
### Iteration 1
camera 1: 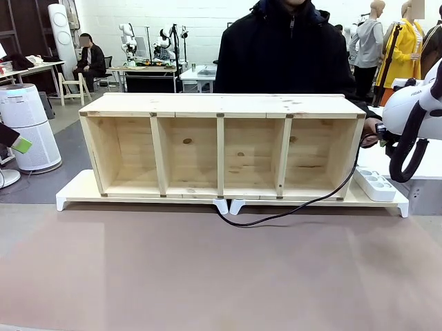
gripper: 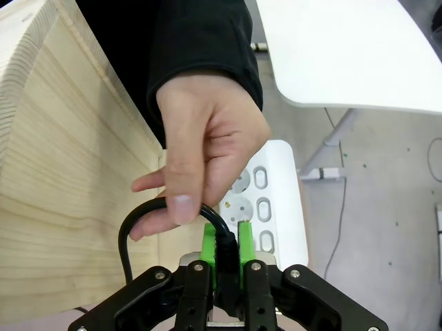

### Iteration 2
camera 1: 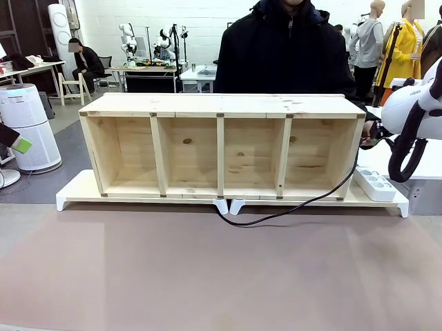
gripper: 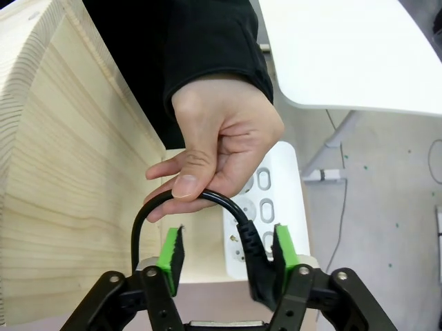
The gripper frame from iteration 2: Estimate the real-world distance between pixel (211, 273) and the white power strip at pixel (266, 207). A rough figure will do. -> Between pixel (211, 273) and the white power strip at pixel (266, 207), the distance is 12 cm.
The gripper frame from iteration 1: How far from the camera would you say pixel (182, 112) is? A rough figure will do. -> In camera coordinates, pixel (182, 112) has a depth of 15 cm.
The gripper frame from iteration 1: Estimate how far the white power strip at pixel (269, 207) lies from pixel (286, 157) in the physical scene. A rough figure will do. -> Going straight from pixel (286, 157) to the white power strip at pixel (269, 207) covers 10 cm.
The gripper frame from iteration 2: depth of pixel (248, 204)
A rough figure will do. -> Along the camera's viewing axis, pixel (248, 204) is 31 cm out.
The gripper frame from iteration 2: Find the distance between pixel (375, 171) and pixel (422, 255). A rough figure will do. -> Pixel (422, 255) lies at a distance from pixel (375, 171) of about 65 cm.
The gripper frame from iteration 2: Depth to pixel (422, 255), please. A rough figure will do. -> The range from the camera to pixel (422, 255) is 115 cm.
